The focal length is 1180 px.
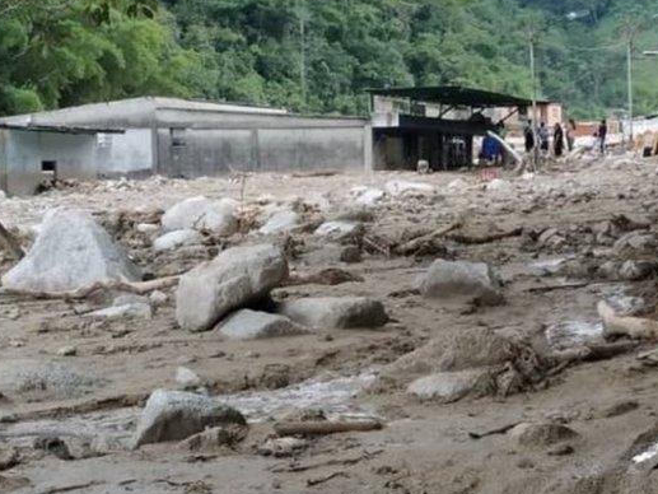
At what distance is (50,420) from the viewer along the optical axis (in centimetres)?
559

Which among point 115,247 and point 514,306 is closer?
point 514,306

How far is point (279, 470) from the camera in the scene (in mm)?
4426

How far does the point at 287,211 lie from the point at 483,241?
426cm

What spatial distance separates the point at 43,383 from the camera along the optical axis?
616cm

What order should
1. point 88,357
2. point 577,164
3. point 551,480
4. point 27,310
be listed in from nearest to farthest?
point 551,480 < point 88,357 < point 27,310 < point 577,164

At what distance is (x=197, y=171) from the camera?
36.6m

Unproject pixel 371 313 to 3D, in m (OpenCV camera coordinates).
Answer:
(0.27, 0.42, 7.49)

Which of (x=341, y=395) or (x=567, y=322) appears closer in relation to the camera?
(x=341, y=395)

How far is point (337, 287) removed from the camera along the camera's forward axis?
923cm

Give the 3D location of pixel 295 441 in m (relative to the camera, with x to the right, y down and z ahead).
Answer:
(-0.13, 0.78, 4.78)

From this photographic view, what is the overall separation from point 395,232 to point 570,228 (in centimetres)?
206

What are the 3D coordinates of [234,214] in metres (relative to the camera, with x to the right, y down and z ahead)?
(-1.17, -0.41, 14.87)

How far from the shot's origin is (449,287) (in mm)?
8450

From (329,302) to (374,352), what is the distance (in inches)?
36.1

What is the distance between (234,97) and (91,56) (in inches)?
512

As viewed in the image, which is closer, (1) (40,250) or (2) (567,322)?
(2) (567,322)

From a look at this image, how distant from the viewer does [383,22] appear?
66.2 m

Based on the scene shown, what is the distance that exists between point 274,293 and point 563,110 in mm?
60201

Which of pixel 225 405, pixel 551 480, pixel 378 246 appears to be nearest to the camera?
pixel 551 480

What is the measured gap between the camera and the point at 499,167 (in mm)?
36981

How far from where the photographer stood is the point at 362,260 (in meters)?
10.9

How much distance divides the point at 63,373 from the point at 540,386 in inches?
97.6
